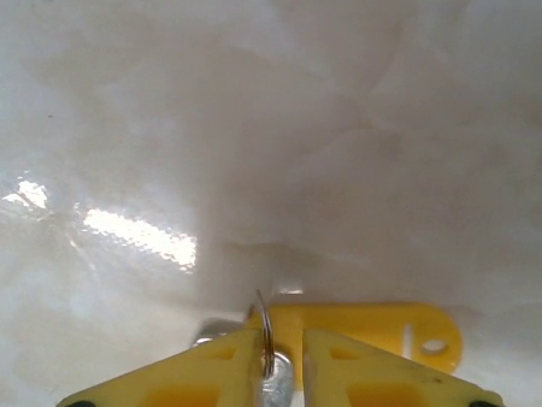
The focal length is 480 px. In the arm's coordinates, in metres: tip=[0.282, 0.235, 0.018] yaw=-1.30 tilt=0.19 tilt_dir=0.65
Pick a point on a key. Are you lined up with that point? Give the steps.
Key: pixel (278, 390)
Where the gripper would land: (286, 323)
Gap right in the image ≈ -0.002 m
Gap up in the image ≈ -0.018 m
Image right, in the arm's axes = (cos(yaw), sin(yaw)) = (cos(-1.30), sin(-1.30)) = (0.267, -0.964)
Image up, in the arm's axes = (-sin(yaw), cos(yaw)) = (0.964, 0.267)
Move = gap right × image right + gap up × image up = -0.002 × (0.267, -0.964) + (-0.018) × (0.964, 0.267) = (-0.018, -0.003) m
Target = tip + move = (0.282, 0.235) + (-0.018, -0.003) = (0.264, 0.232) m
Distance to move = √((-0.018)² + (-0.003)²) = 0.018 m
Lined up (within 0.02 m)? 0.018 < 0.02, so yes
